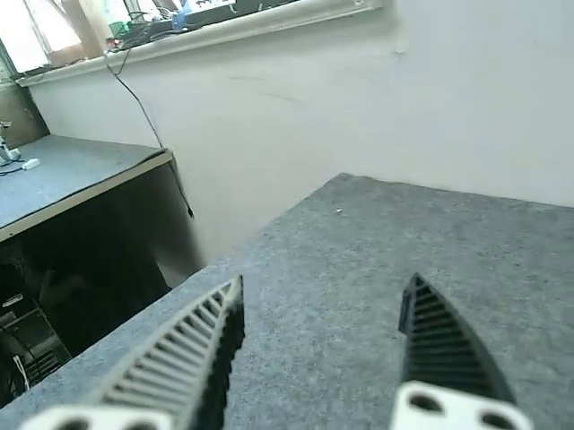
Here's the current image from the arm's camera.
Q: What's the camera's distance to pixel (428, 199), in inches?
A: approx. 20.7 in
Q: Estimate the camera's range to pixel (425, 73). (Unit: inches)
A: approx. 21.0 in
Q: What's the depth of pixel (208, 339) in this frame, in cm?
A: approx. 9.6 cm
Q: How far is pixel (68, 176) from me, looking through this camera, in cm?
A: approx. 119.7 cm
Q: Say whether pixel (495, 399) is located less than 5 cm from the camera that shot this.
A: no
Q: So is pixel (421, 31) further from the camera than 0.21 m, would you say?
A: yes
